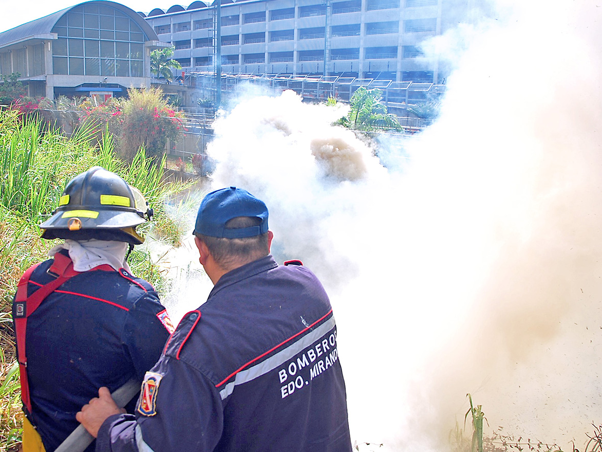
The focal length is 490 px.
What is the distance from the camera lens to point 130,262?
4394 mm

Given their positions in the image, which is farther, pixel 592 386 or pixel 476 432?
pixel 592 386

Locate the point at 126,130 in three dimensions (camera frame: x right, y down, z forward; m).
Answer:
(-4.39, -2.39, 12.45)

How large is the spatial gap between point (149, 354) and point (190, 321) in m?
0.30

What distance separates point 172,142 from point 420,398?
36.0 ft

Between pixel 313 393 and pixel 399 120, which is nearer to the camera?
pixel 313 393

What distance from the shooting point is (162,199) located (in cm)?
612

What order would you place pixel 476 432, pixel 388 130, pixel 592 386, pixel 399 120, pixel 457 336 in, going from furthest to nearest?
pixel 399 120
pixel 388 130
pixel 457 336
pixel 592 386
pixel 476 432

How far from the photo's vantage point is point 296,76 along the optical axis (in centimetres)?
3372

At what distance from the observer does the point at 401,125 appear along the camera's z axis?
18.2 m

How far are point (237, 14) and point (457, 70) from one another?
3488 cm

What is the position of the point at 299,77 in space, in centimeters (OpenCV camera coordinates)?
(-9, -1014, 3375)

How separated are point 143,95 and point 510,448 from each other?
11.5 meters

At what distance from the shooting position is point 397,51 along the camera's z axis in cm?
2747

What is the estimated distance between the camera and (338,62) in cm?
3225

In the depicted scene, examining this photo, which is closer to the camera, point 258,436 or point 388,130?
point 258,436

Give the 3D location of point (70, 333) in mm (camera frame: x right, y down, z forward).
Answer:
(-753, 352, 1612)

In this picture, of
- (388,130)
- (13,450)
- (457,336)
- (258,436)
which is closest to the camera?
(258,436)

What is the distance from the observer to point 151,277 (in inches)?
183

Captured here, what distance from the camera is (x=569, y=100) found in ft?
15.5

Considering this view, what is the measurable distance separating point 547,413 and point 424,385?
1150mm

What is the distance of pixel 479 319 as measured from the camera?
5114 millimetres

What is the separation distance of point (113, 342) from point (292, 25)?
36262mm
